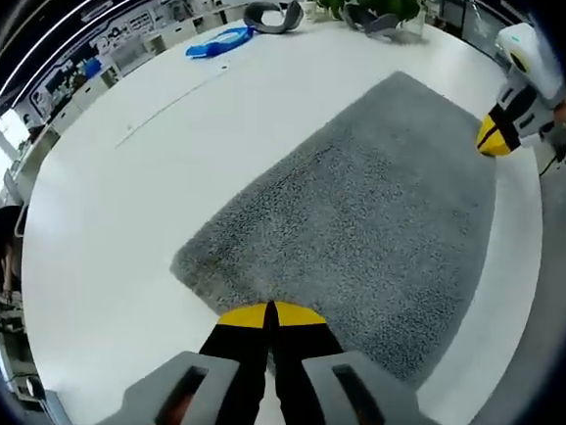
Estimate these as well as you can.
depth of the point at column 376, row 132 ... 166 millimetres
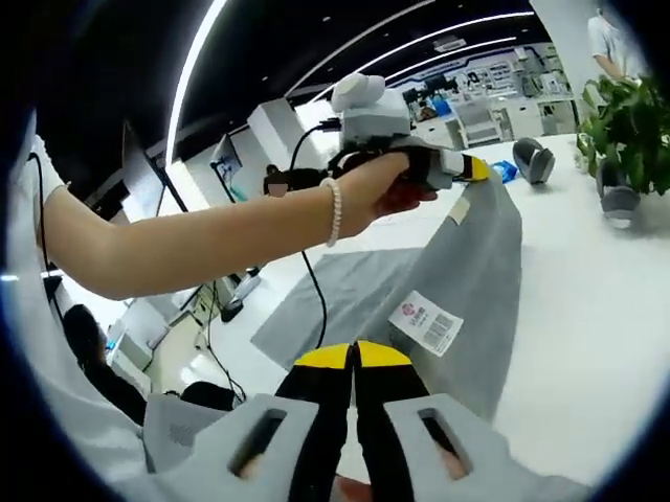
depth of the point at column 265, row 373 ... 363 millimetres
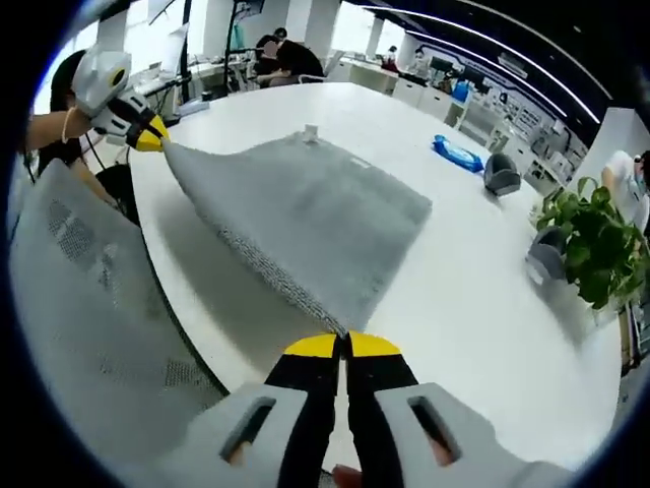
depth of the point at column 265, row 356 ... 178 millimetres
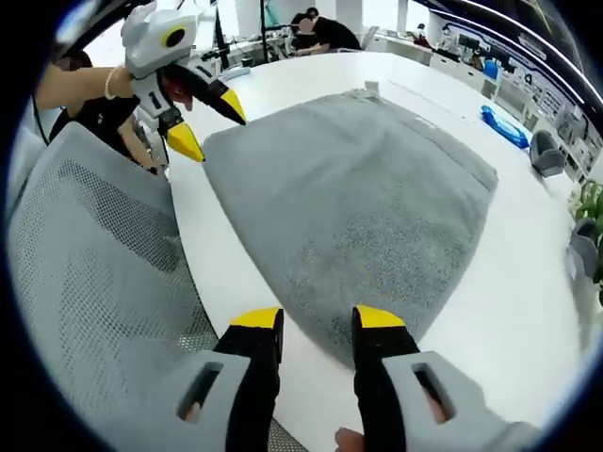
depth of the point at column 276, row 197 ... 205 millimetres
